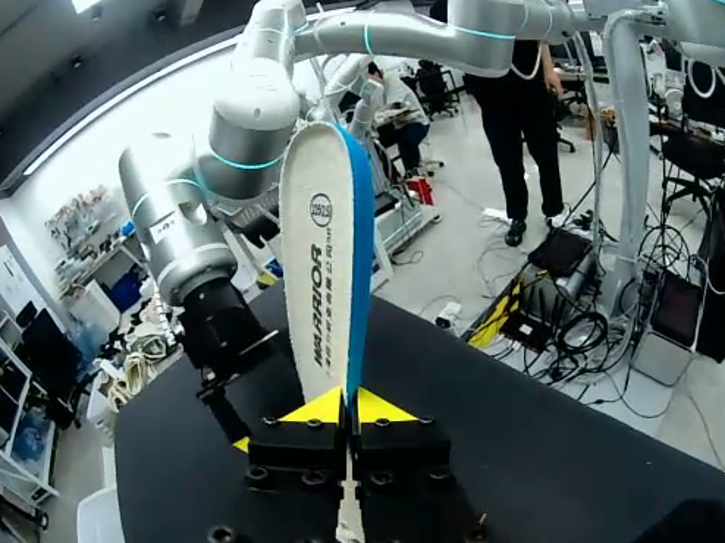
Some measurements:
Now determine: the point at x=480, y=295 or the point at x=586, y=228, which is farther from the camera?
=> point at x=480, y=295
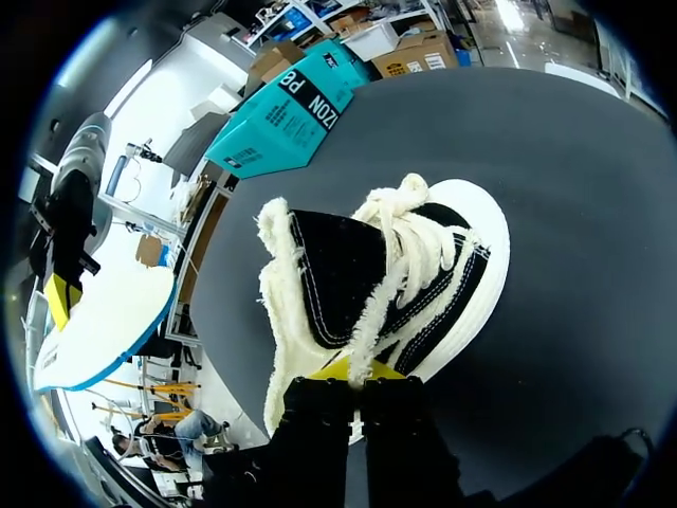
Now determine: the point at x=454, y=187 or the point at x=390, y=95, which is farther from the camera?
=> point at x=390, y=95
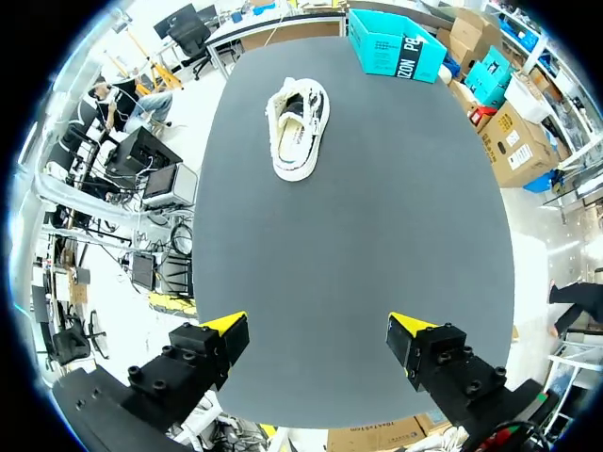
Now determine: the point at x=450, y=371 or the point at x=252, y=351, which is farther from the camera?
=> point at x=252, y=351
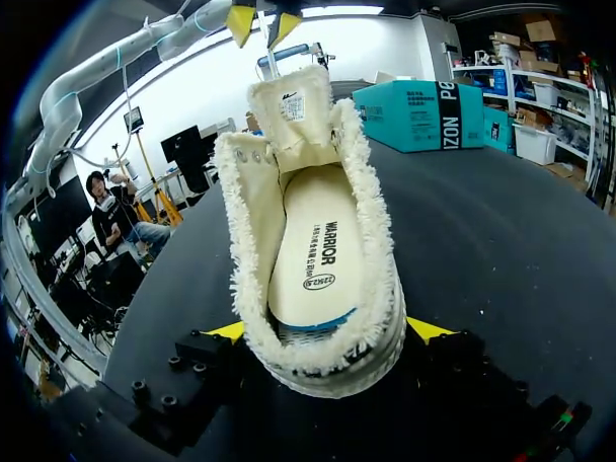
Now determine: the point at x=186, y=175 or the tongue at x=290, y=106, which is farther from the camera?
=> point at x=186, y=175
